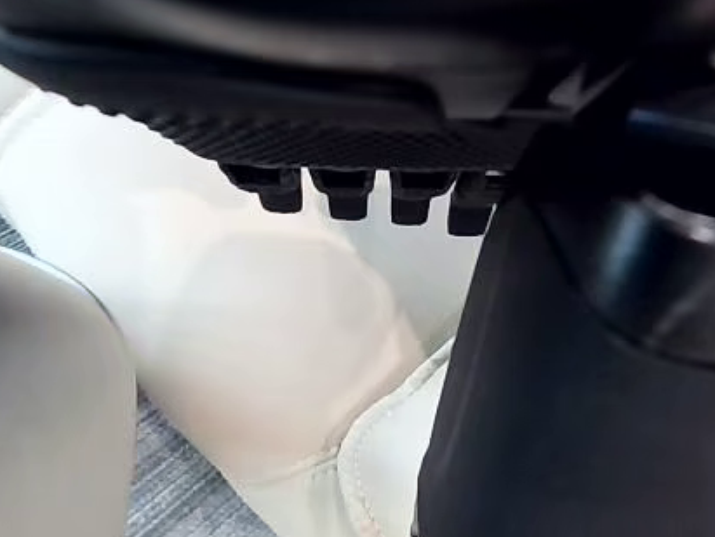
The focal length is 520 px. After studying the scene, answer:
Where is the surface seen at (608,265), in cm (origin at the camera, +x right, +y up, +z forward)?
(2.4, 0.0, 4.8)

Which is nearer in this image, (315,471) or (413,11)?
(413,11)

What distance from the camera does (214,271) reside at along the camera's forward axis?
0.194 m

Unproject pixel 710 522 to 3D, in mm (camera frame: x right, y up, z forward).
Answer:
(37, -26, 50)

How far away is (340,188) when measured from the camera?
0.384 feet

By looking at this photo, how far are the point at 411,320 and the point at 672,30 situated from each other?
0.179 metres

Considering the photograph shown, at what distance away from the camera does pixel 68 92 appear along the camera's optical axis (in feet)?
0.189

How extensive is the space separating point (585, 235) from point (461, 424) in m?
0.030

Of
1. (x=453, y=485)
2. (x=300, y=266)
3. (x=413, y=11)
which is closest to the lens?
(x=413, y=11)

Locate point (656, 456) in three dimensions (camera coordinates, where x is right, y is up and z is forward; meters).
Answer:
(0.030, -0.019, 0.049)

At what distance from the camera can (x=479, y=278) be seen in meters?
0.068

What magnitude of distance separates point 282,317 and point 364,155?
0.140 m

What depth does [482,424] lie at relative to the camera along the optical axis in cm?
6.1

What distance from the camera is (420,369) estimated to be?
0.720ft

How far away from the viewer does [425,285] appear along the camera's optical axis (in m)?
0.220

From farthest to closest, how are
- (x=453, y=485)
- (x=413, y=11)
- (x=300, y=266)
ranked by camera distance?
(x=300, y=266) → (x=453, y=485) → (x=413, y=11)

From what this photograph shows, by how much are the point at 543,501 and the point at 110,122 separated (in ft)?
0.588

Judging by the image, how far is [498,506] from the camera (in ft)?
0.196

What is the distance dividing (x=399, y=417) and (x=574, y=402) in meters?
0.170

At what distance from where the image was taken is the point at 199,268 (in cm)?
19.2

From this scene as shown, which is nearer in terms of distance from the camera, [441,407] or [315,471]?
[441,407]

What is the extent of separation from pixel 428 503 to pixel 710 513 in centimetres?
3.6
